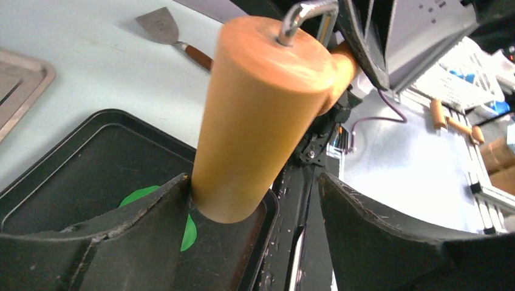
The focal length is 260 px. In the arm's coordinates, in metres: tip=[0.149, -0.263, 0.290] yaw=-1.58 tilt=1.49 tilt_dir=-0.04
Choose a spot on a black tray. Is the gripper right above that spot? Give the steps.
Black tray: pixel (116, 157)
Spot straight below the gripper: (255, 177)
Error right in the image ~ -0.144 m
Error up in the image ~ 0.152 m
Image right, in the arm's axes = (cos(yaw), sin(yaw)) = (cos(-1.58), sin(-1.58)) = (-0.009, -1.000)
Image up, in the arm's axes = (-sin(yaw), cos(yaw)) = (1.000, -0.009)
Move = error right * image right + error up * image up = -0.144 * (-0.009, -1.000) + 0.152 * (1.000, -0.009) = (0.153, 0.143) m
Target = tip + move = (0.149, -0.263) + (0.153, 0.143) = (0.302, -0.120) m
Distance to move = sqrt(0.153**2 + 0.143**2) = 0.209 m
Lined up (within 0.02 m)? 0.209 >= 0.02, so no
